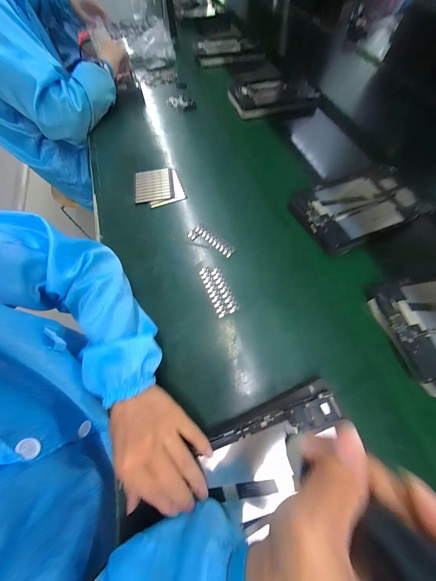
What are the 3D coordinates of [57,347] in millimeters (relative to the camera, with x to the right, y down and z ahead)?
(-174, 62, 200)

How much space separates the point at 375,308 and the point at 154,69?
1.05 metres

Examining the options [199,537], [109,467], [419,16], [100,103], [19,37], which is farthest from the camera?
[419,16]

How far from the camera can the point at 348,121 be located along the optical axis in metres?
0.75

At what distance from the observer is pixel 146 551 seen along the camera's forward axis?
0.558 feet

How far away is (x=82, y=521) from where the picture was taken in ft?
0.70

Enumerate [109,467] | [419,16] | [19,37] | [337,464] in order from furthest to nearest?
[419,16]
[19,37]
[109,467]
[337,464]

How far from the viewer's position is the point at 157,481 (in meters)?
0.18

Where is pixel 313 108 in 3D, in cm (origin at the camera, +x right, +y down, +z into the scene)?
(30.1, -57.2, 57.8)

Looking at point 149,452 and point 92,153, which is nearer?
point 149,452

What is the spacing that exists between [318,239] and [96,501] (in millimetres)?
529

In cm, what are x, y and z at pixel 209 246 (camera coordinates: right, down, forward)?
(-1.8, -8.9, 37.0)

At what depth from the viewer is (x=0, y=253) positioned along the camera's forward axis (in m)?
0.18

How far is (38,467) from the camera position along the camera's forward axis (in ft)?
0.57

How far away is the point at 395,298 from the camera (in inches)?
11.70

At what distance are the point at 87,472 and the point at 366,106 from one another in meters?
1.53

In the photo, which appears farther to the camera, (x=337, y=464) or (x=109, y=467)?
(x=109, y=467)

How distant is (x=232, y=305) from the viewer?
1.042 ft

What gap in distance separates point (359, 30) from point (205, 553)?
5.445ft

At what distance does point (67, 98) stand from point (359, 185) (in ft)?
2.37

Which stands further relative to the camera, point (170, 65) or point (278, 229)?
point (170, 65)

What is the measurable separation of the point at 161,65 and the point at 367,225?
974 mm

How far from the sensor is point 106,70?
51.8cm
